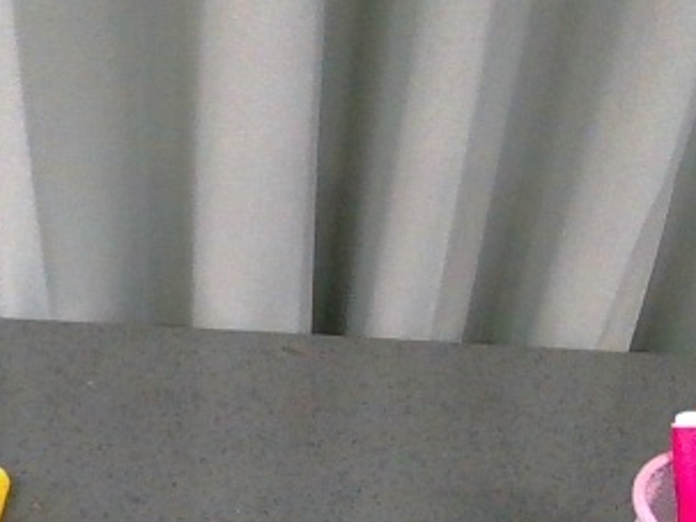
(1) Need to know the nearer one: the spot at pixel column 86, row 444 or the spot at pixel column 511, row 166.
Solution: spot at pixel column 86, row 444
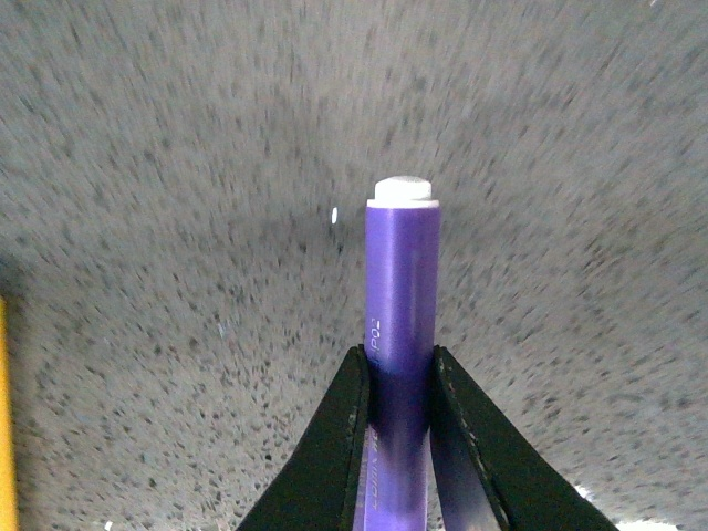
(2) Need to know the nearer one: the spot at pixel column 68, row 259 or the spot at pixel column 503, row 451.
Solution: spot at pixel column 503, row 451
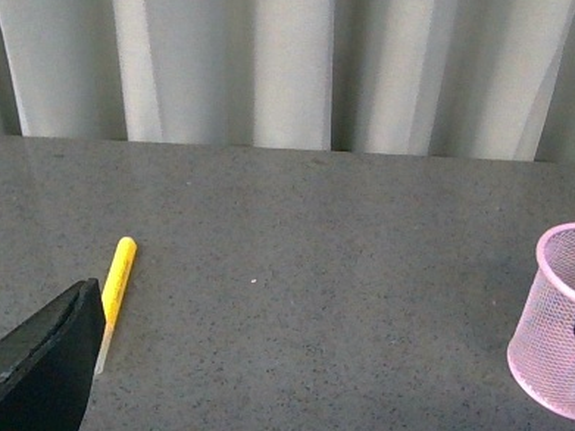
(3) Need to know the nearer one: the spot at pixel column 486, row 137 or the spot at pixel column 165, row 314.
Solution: spot at pixel column 165, row 314
